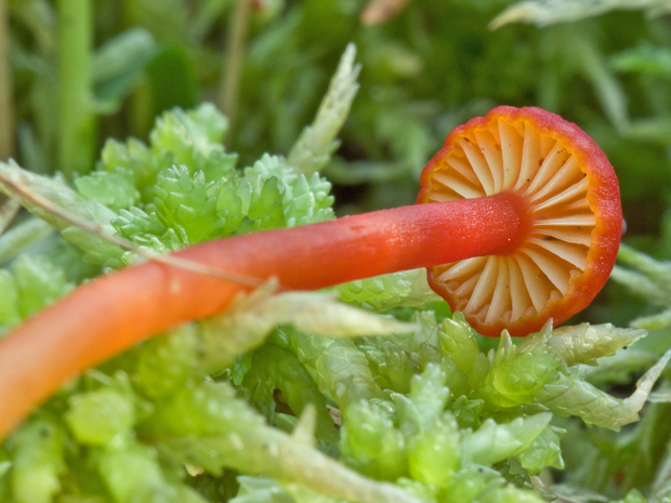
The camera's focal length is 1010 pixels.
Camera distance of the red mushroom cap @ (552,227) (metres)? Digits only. 0.057
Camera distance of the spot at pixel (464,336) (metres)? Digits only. 0.053
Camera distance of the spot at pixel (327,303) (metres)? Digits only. 0.044
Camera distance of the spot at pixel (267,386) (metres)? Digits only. 0.054
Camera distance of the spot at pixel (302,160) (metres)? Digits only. 0.065
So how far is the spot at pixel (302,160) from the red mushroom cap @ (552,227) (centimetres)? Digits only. 1.7
